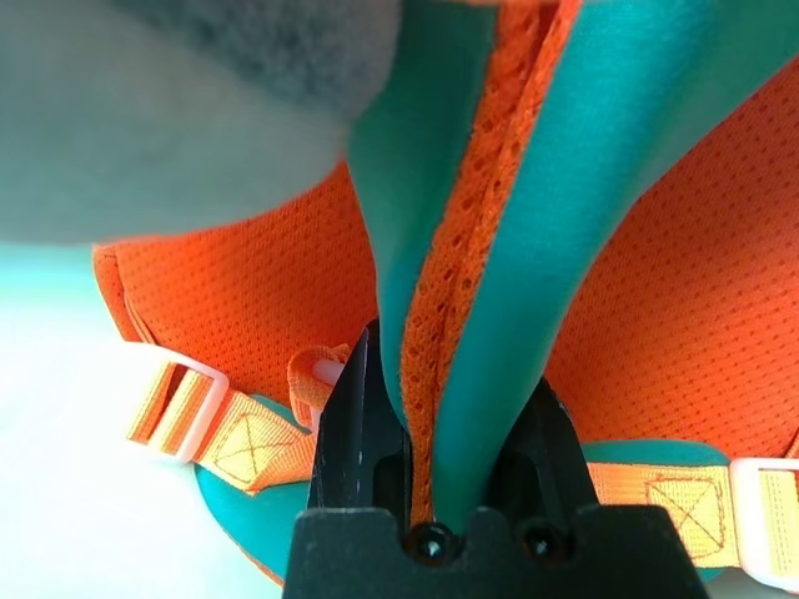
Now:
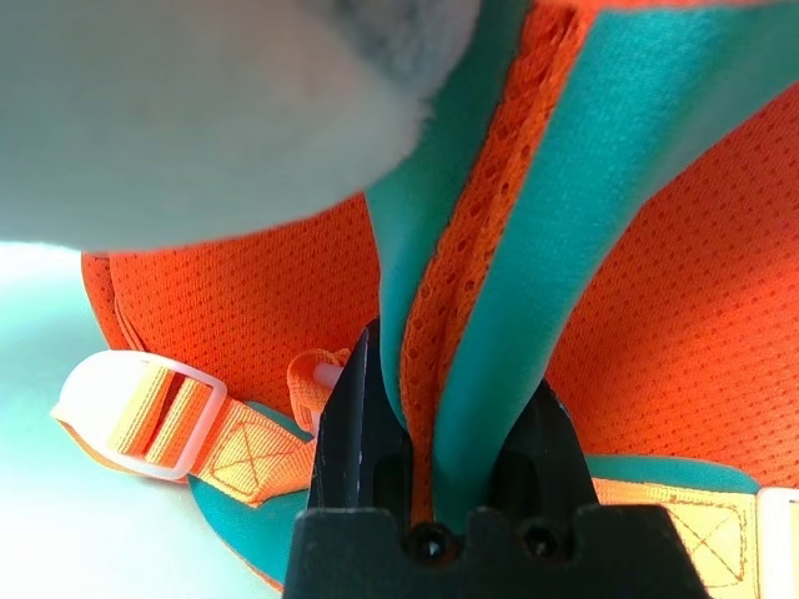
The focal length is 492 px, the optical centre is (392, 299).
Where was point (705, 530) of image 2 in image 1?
[689, 504]
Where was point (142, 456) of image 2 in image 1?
[147, 442]
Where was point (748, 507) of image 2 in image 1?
[722, 478]
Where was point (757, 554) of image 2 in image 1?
[733, 521]
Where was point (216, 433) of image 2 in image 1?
[219, 424]
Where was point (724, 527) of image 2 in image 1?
[704, 498]
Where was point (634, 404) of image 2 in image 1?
[617, 385]
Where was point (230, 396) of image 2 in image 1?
[233, 388]
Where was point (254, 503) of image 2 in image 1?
[251, 491]
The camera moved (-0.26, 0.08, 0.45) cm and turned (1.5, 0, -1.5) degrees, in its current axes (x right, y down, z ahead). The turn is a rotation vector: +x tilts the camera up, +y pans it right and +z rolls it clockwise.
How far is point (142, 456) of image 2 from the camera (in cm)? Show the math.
Match in image 1: (147, 442)
Lens distortion: small
Without the rotation = (147, 442) rotated by (-1.5, 0, 1.5) degrees = (141, 450)
Disparity in y = 450 - 456 = -6 px, too small to triangulate
Depth by eye ≈ 14.1 cm
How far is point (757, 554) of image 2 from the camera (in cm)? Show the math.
Match in image 1: (733, 521)
Lens distortion: small
Without the rotation = (733, 521) rotated by (-1.5, 0, 1.5) degrees = (731, 546)
Disparity in x = 731 - 757 = -26 px
Pixels from centre = 731 - 392 = 339 px
Depth = (focal length · move right - pixels from centre · move ahead) / disparity = (492 · (-0.26) - 339 · 0.45) / (-26) = (-127.92 - 152.55) / (-26) = -280.47 / (-26) = 10.8 cm
